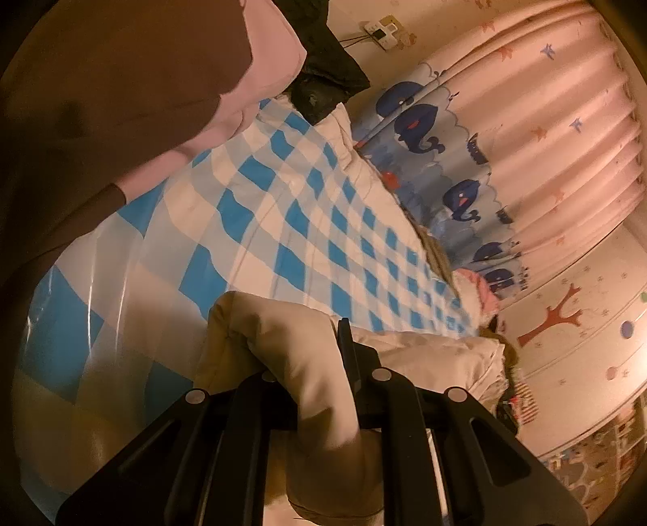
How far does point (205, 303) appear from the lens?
0.178 m

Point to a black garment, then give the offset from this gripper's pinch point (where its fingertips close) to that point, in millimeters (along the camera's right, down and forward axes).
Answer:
(323, 81), offset (7, -504, 386)

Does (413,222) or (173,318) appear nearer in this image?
(173,318)

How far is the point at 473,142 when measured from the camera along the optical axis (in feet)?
2.723

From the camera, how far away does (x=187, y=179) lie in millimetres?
189

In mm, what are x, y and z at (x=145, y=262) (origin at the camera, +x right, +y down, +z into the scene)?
(-112, -1, 132)

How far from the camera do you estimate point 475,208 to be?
3.343 feet

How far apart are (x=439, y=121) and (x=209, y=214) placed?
998mm

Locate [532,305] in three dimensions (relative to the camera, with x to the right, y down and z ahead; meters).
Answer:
(1.691, 0.329, 1.449)

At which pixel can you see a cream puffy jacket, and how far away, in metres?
[291,348], 0.076 metres

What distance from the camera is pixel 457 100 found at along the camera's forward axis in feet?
2.383

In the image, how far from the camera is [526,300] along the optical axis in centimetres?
151.3

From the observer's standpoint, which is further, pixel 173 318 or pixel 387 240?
pixel 387 240

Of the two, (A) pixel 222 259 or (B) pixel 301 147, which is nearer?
(A) pixel 222 259

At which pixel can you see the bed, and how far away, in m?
(385, 305), 0.537 m

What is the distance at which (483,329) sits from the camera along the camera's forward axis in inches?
51.68

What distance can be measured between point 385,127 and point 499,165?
0.579 metres

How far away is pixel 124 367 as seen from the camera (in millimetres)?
95

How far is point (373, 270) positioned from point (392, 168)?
0.620 meters

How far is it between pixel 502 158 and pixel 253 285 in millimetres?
1187
